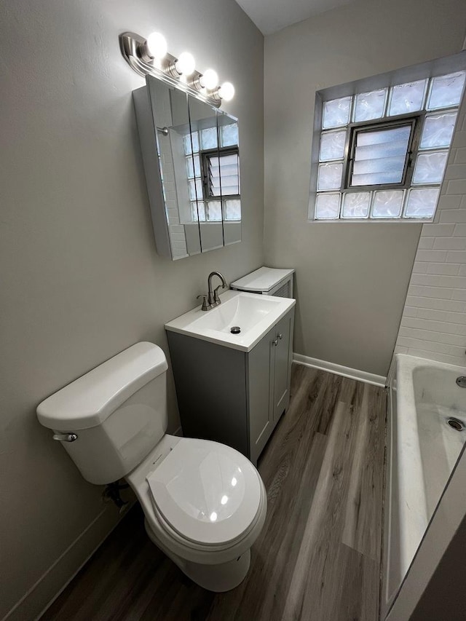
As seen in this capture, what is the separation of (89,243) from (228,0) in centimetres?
156

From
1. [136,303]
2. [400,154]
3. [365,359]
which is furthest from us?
[365,359]

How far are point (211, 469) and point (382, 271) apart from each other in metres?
1.63

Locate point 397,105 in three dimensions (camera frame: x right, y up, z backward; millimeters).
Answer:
(1044, 1300, -1625)

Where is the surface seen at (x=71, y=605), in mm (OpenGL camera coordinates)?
(-627, -1146, -994)

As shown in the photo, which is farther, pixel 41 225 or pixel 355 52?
pixel 355 52

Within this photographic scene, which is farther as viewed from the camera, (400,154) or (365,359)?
(365,359)

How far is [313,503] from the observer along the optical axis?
1297 millimetres

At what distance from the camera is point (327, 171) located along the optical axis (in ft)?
6.28

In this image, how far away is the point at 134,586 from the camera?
40.9 inches

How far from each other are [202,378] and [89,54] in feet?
4.35

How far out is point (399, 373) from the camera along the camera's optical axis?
1634 millimetres

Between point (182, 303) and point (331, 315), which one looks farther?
point (331, 315)

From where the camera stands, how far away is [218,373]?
4.07ft

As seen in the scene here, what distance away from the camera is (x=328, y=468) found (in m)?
1.46

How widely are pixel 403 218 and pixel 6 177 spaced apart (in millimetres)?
2112

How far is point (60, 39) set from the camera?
77cm

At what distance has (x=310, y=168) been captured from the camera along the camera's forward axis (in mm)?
1813

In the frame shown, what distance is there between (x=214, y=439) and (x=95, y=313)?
0.95 metres

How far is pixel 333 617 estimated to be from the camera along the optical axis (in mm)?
937

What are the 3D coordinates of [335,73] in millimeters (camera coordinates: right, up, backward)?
(632, 1463, -1580)

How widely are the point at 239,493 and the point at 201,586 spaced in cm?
47

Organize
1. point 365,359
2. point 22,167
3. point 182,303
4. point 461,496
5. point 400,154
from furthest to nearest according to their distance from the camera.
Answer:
1. point 365,359
2. point 400,154
3. point 182,303
4. point 22,167
5. point 461,496
